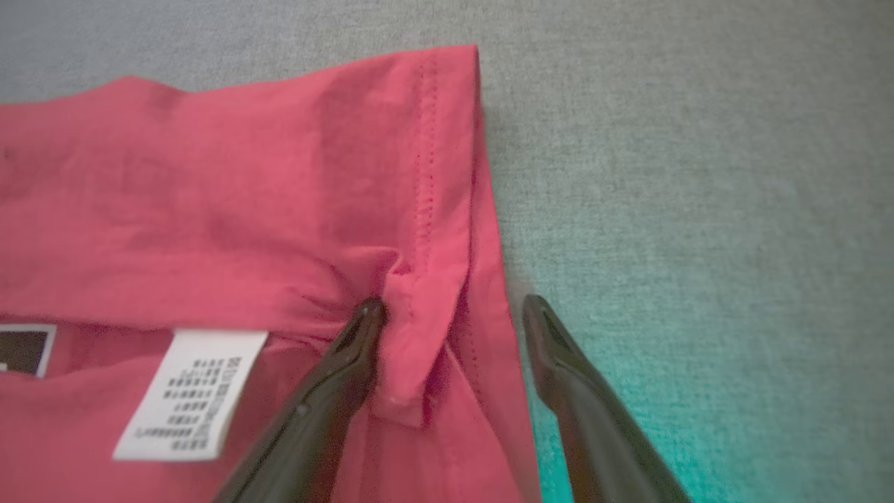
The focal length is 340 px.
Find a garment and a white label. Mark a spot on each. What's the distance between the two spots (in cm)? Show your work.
Garment: at (244, 175), depth: about 9.9 cm
White label: at (188, 390), depth: about 7.5 cm
Offset across the image: about 5.5 cm
Depth offset = 9.9 - 7.5 = 2.4 cm
Straight-line distance = sqrt(offset across the image^2 + depth offset^2) = sqrt(5.5^2 + 2.4^2) = 6.0 cm
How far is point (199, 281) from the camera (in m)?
0.094
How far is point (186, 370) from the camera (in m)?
0.079
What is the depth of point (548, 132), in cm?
11.5
